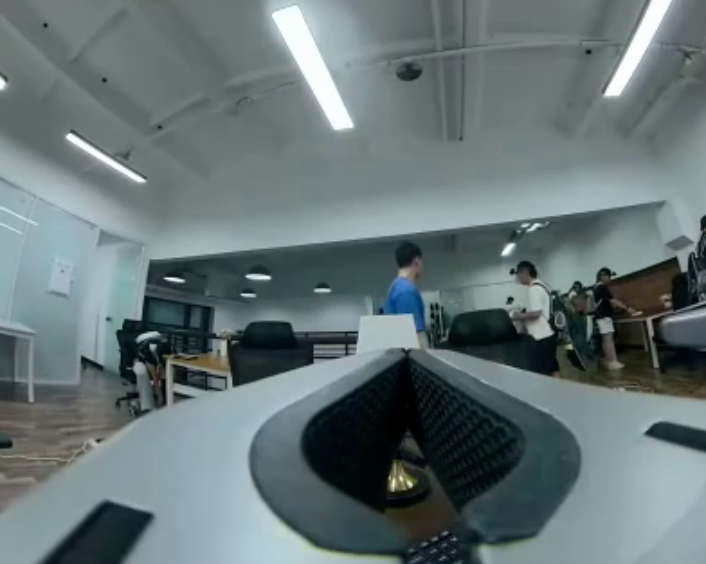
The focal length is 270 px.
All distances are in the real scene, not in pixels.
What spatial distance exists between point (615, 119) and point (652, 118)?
56.2cm

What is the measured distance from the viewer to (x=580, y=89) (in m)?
1.955

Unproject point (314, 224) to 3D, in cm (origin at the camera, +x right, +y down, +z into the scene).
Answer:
(-53.8, -76.4, 366.7)

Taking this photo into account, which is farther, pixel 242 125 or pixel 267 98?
pixel 242 125

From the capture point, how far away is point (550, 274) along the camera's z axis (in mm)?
4779

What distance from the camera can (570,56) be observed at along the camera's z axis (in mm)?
1598

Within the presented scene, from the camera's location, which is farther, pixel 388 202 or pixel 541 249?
pixel 541 249

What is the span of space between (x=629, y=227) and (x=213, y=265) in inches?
348.49

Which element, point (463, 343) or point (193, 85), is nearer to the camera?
point (463, 343)

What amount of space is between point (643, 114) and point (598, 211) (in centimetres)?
155.1

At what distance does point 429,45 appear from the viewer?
195.3cm

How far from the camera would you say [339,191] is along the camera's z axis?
11.798ft

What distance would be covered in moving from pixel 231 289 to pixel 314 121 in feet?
14.070

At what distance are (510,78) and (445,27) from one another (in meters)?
1.050

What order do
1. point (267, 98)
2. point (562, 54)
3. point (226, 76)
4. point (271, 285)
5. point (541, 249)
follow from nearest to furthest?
point (562, 54) → point (226, 76) → point (267, 98) → point (541, 249) → point (271, 285)

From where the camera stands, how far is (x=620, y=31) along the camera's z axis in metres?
1.081

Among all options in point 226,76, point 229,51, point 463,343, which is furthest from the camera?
point 226,76

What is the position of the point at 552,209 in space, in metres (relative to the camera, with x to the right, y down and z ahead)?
(2.382, -0.780, 2.618)

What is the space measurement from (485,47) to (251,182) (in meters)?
3.820

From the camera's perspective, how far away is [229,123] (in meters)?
3.408

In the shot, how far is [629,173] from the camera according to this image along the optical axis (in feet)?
7.306

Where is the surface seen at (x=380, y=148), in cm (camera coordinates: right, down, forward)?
(34.2, -184.8, 346.1)

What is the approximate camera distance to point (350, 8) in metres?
1.682
